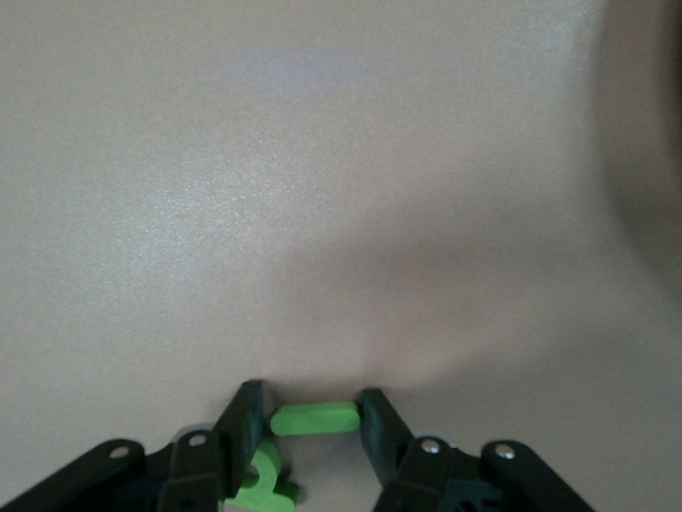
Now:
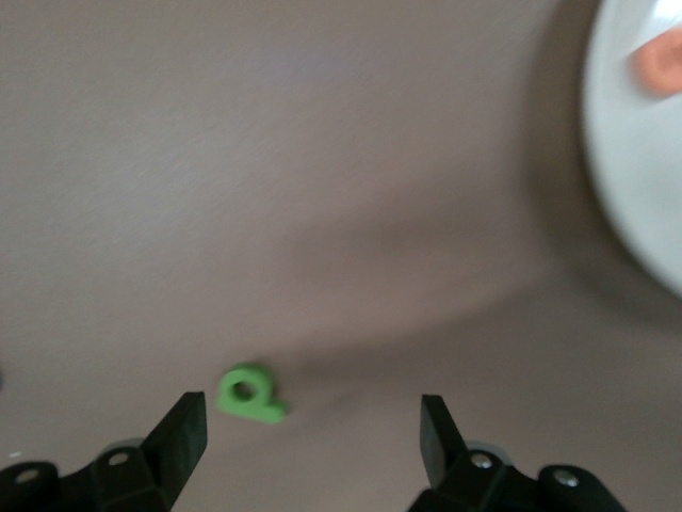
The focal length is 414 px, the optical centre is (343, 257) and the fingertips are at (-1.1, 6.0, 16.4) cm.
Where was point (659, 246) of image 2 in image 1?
out of view
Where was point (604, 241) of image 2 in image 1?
out of view
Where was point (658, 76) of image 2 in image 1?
out of view
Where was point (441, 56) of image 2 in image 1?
[476, 28]
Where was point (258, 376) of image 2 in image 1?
[260, 455]
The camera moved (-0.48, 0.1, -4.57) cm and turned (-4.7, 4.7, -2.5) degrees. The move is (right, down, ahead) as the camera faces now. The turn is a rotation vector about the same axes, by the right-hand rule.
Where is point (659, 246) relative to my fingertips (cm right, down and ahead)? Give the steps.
Same point in image 1: out of view, so can't triangulate
Estimated depth ≈ 18.4 cm
Right of the camera ≈ 14.2 cm
Down from the camera ≈ -0.5 cm
Offset = (right, down, depth) − fingertips = (14.2, -0.5, 18.4) − (-1.1, 6.0, 16.4) = (15.3, -6.5, 2.0) cm
Between the fingers? no
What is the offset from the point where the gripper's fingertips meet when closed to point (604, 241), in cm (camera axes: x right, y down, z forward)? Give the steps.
Same point in image 1: out of view, so can't triangulate
Estimated depth ≈ 19.2 cm
Right of the camera ≈ 12.3 cm
Down from the camera ≈ -0.8 cm
Offset = (right, down, depth) − fingertips = (12.3, -0.8, 19.2) − (-1.1, 6.0, 16.4) = (13.4, -6.8, 2.8) cm
Between the fingers? no
